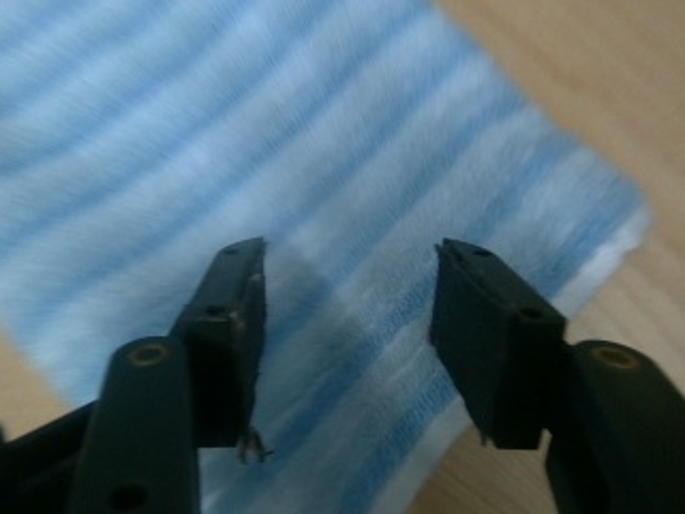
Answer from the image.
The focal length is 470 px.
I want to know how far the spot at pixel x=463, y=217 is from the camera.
5.6 inches
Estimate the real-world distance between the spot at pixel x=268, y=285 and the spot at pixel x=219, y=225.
1.2 inches
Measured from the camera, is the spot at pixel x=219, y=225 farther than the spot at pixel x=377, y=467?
yes
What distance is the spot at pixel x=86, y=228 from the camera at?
5.2 inches
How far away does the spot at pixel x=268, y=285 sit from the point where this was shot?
4.7 inches
